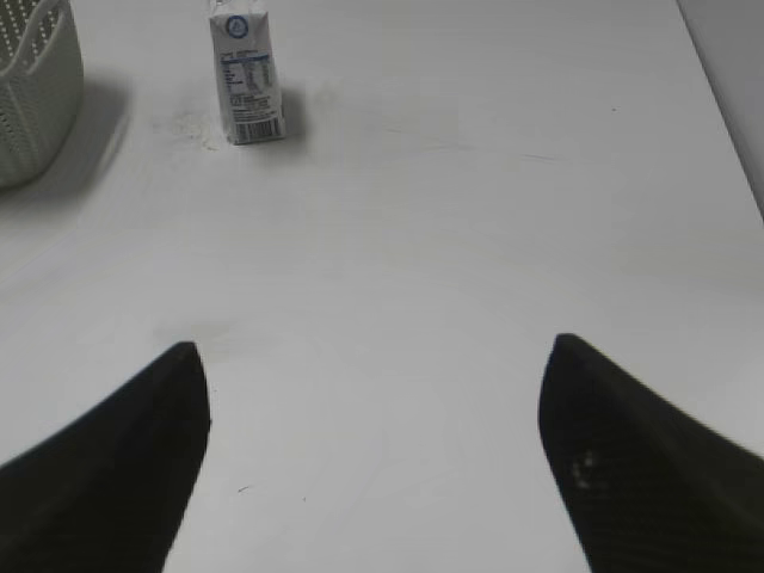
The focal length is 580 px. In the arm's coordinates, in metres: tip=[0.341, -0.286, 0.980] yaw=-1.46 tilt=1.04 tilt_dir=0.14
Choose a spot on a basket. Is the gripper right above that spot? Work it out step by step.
Basket: at (41, 59)
Spot straight below the gripper: (397, 549)
Gap right in the picture ≈ -0.206 m
Gap up in the picture ≈ 0.263 m
Picture right, in the arm's axes = (cos(yaw), sin(yaw)) = (cos(-1.46), sin(-1.46)) = (0.111, -0.994)
Picture up, in the arm's axes = (-sin(yaw), cos(yaw)) = (0.994, 0.111)
Move = gap right × picture right + gap up × picture up = -0.206 × (0.111, -0.994) + 0.263 × (0.994, 0.111) = (0.239, 0.234) m
New position = tip + move = (0.341, -0.286) + (0.239, 0.234) = (0.580, -0.052) m
Length of the move = √(0.239² + 0.234²) = 0.334 m
Lined up (within 0.02 m)? 0.334 ≥ 0.02, so no
